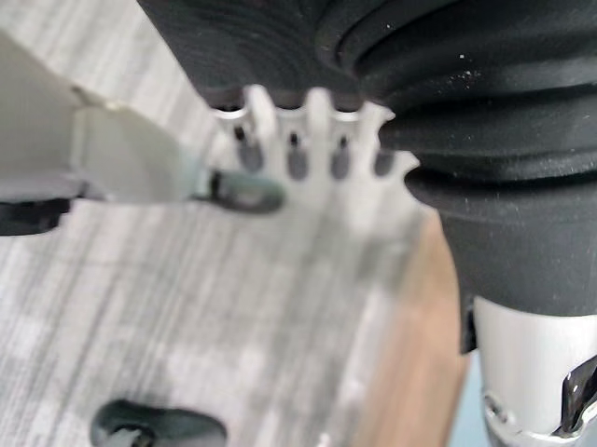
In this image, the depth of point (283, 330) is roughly 46.3 centimeters.
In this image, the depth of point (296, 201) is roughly 47.8 centimeters.
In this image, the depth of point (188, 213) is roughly 45.2 centimeters.
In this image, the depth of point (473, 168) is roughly 6.2 centimeters.
